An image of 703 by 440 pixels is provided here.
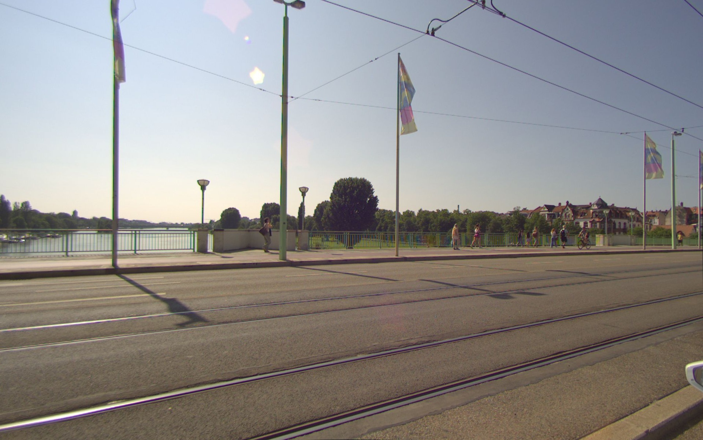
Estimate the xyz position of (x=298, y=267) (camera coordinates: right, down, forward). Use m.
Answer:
(-1.99, 1.55, 12.92)

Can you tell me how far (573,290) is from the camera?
792 centimetres

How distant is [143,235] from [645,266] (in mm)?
20831

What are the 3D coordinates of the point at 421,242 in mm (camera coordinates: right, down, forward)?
(4697, 1294, 25145)

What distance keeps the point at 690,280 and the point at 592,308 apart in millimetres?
5974

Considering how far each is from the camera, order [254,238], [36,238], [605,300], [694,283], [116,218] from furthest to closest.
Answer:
[254,238] > [36,238] > [116,218] > [694,283] > [605,300]

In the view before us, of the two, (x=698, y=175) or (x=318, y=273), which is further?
(x=698, y=175)

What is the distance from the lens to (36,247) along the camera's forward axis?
1492 cm

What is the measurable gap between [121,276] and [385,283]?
7.69m

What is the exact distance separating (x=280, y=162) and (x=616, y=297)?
1226 centimetres

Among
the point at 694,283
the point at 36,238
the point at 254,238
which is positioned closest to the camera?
the point at 694,283

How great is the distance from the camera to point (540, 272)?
11.1 metres

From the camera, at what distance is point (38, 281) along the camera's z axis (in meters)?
9.45

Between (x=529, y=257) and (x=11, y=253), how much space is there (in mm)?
23373

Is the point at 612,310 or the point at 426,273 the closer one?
the point at 612,310

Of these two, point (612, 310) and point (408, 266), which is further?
point (408, 266)

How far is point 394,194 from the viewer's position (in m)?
18.3

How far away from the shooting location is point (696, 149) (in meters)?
37.7

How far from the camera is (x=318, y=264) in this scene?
46.2 ft

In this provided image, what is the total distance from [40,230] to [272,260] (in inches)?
387

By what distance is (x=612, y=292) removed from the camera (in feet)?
25.3

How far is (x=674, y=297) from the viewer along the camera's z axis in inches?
292

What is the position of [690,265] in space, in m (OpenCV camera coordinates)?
(13.11, 1.61, 14.08)
